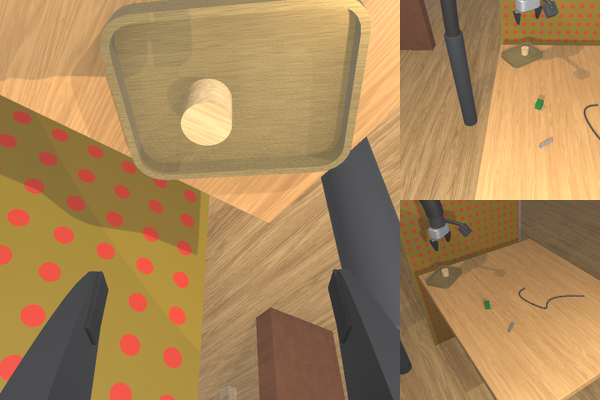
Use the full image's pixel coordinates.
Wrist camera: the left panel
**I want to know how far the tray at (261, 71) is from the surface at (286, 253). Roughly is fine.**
1173 millimeters

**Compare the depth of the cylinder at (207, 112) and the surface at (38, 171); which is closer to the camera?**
the cylinder at (207, 112)

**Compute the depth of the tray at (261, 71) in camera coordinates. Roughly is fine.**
255 millimeters

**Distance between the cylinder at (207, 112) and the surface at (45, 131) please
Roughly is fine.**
280 millimeters

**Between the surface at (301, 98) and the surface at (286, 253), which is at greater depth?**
the surface at (286, 253)

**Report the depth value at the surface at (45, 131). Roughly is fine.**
463 millimeters

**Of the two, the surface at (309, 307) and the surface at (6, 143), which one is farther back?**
the surface at (309, 307)

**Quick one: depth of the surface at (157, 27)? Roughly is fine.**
240 millimeters

